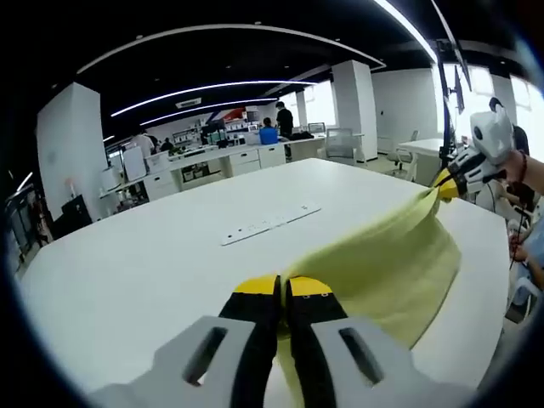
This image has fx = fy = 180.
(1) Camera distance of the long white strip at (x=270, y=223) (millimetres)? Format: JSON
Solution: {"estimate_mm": 467}
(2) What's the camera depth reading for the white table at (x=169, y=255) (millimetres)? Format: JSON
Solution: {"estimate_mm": 374}
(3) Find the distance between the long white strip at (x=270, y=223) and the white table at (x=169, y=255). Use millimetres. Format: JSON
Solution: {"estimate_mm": 280}
